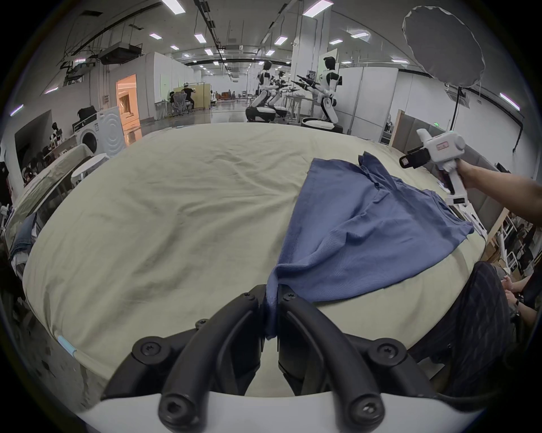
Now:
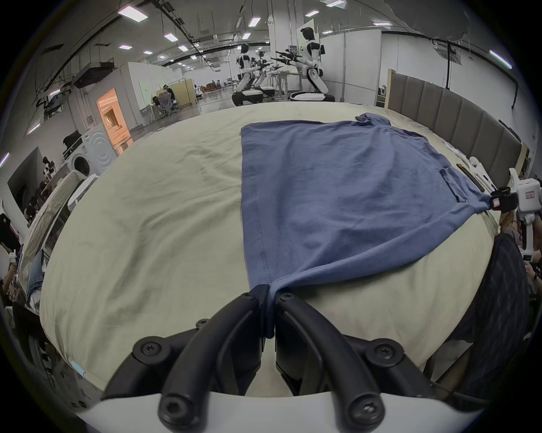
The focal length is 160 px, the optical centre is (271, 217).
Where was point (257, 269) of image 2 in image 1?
[295, 256]
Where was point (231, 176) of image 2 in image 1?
[264, 185]
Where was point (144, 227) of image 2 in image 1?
[180, 212]
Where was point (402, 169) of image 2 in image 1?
[397, 202]
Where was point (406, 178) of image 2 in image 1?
[400, 209]
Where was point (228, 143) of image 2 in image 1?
[255, 156]
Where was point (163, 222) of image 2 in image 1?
[202, 212]
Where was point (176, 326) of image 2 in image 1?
[219, 301]
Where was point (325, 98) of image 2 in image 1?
[334, 128]
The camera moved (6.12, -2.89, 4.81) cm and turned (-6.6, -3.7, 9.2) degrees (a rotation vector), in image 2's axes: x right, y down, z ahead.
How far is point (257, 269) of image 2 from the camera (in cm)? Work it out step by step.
Same point in image 1: (295, 256)
Lens distortion: small
With the camera's turn undone = (295, 256) rotated by (6.6, 3.7, -9.2) degrees = (310, 232)
Shift in x = 310 - 257 = 53 px
Pixels from centre = 310 - 271 = 39 px
Depth = (focal length * move right - pixels from centre * move ahead) / shift = (160 * 6.12 - 39 * 4.81) / 53 = (979.2 - 187.59) / 53 = 791.61 / 53 = 14.9 cm
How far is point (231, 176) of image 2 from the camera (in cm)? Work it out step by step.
Same point in image 1: (264, 185)
Lens distortion: small
With the camera's turn undone = (264, 185) rotated by (6.6, 3.7, -9.2) degrees = (268, 166)
Shift in x = 268 - 231 = 37 px
Pixels from centre = 268 - 271 = -3 px
Depth = (focal length * move right - pixels from centre * move ahead) / shift = (160 * 6.12 - (-3) * 4.81) / 37 = (979.2 - (-14.43)) / 37 = 993.63 / 37 = 26.9 cm
